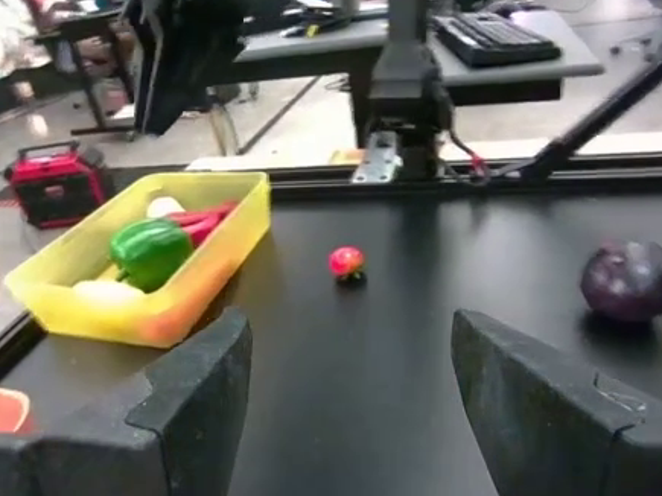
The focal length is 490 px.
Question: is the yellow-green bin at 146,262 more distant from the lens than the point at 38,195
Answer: No.

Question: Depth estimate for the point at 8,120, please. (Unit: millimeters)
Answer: Estimated at 5067 millimeters.

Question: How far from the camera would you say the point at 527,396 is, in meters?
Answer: The depth is 0.076 meters.

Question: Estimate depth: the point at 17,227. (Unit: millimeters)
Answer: Close to 2854 millimeters.

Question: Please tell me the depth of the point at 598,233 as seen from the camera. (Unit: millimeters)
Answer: Its depth is about 507 millimeters.

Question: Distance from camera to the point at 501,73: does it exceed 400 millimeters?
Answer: Yes.

